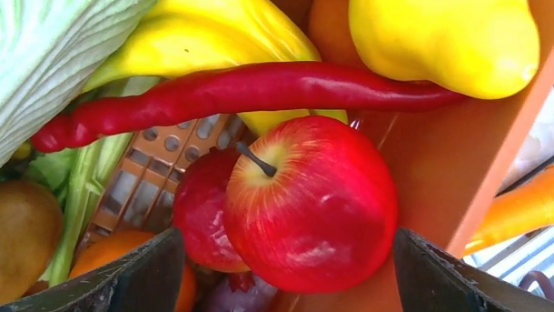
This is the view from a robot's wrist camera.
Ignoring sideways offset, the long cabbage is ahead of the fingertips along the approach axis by 0.043 meters.
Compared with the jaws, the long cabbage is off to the left.
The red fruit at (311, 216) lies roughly 0.012 meters from the fingertips.
